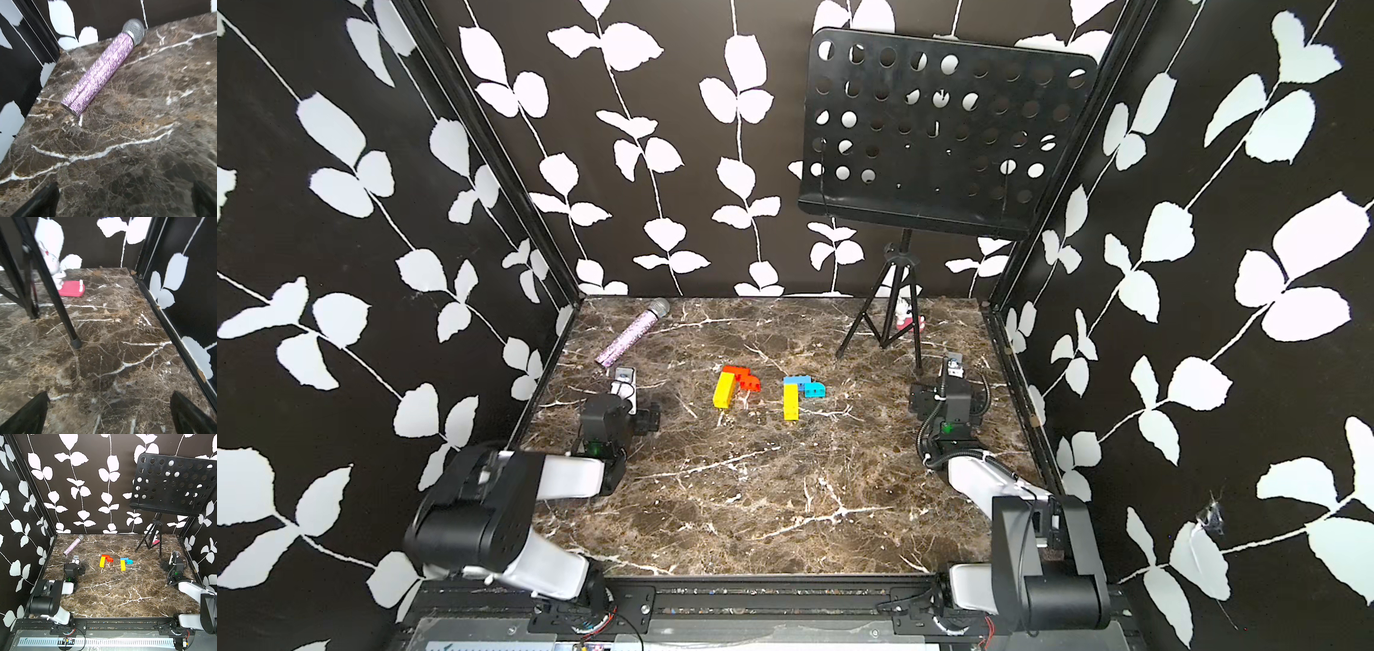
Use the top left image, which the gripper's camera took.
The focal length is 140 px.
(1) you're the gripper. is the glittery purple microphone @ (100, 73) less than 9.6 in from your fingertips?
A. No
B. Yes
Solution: B
